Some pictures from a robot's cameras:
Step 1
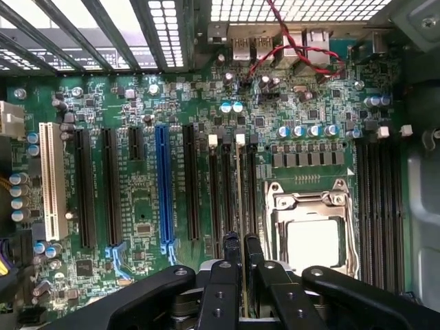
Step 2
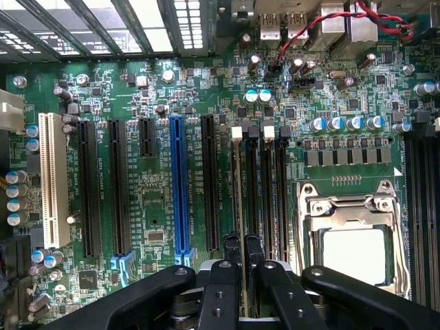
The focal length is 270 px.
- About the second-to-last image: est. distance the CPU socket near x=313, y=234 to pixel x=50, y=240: 207 millimetres
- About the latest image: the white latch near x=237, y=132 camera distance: 169 millimetres
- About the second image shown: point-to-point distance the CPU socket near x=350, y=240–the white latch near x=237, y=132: 107 millimetres
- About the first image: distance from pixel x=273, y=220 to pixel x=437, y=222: 128 millimetres
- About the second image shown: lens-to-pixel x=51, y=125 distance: 168 millimetres
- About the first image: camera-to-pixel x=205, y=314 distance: 76 millimetres
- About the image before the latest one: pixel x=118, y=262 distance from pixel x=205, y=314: 145 millimetres
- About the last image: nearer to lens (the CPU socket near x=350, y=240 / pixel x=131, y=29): pixel x=131, y=29
